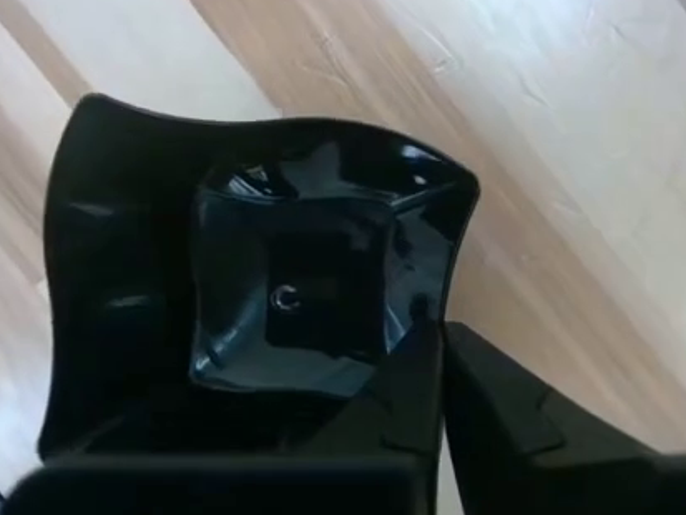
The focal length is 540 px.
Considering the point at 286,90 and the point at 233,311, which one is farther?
the point at 286,90

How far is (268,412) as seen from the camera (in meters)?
0.116

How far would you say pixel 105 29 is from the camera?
0.503ft

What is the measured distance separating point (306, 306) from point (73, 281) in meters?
0.046

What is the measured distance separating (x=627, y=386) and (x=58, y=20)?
0.184 m

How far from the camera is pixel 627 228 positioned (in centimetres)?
13.0

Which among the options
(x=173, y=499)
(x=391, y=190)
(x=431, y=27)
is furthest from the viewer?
(x=431, y=27)

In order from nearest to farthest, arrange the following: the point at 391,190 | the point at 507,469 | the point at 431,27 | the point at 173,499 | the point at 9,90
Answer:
the point at 173,499, the point at 507,469, the point at 391,190, the point at 431,27, the point at 9,90

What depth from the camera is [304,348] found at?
11.6 centimetres

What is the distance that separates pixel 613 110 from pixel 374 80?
0.060m

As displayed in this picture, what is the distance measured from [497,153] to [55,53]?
127 millimetres

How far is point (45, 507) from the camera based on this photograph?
3.8cm

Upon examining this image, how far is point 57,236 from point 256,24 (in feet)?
0.244

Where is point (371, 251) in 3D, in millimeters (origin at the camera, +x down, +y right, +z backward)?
(-1, 6, -111)

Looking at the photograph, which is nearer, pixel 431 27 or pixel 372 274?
pixel 372 274

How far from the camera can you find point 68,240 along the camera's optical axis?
4.36 inches

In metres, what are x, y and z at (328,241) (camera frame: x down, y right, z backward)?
(-0.003, -0.003, -0.111)

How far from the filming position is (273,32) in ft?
0.469

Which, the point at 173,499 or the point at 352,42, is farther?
the point at 352,42

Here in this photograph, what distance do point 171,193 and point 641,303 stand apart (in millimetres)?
115

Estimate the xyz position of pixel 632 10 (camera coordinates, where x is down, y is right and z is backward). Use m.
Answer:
(-0.059, 0.070, -0.123)

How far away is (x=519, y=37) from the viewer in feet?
0.424

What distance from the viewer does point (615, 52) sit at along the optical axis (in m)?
0.125
